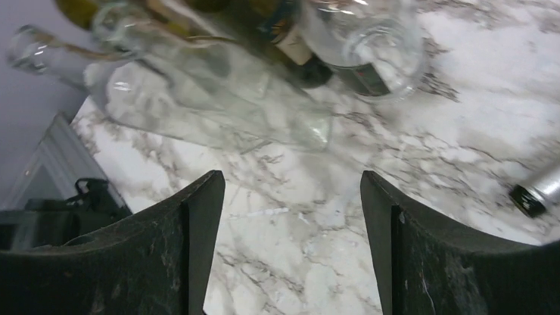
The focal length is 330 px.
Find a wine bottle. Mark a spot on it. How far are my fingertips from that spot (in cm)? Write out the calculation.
Where the fingertips would meet: at (293, 177), depth ≈ 14.9 cm
Wine bottle: at (39, 48), depth ≈ 20.6 cm
Forward = object depth - fingertip depth = 20.6 - 14.9 = 5.7 cm
Right of the fingertips ≈ -16.4 cm
Down from the fingertips ≈ -7.4 cm
Distance = √(forward² + right² + down²) = √(5.7² + (-16.4)² + (-7.4)²) = 18.9 cm
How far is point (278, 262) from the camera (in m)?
0.379
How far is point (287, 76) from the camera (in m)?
0.368
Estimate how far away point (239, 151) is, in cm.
43.6
